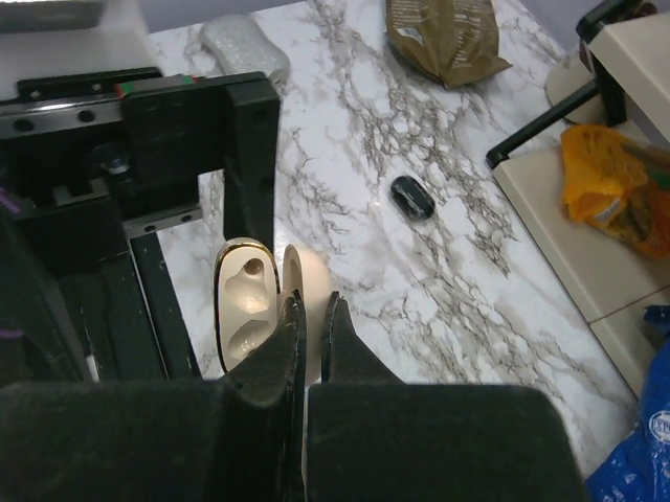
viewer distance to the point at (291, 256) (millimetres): 146
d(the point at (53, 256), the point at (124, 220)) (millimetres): 37
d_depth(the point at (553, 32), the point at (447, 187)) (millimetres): 152
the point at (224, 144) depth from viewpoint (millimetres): 187
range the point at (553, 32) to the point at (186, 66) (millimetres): 618
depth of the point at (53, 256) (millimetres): 188
